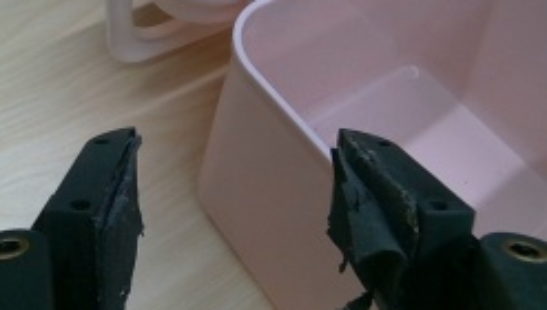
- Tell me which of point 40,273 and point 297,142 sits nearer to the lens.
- point 40,273
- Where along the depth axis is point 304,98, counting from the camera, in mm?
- 312 millimetres
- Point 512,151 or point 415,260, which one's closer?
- point 415,260
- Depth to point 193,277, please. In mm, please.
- 248 millimetres
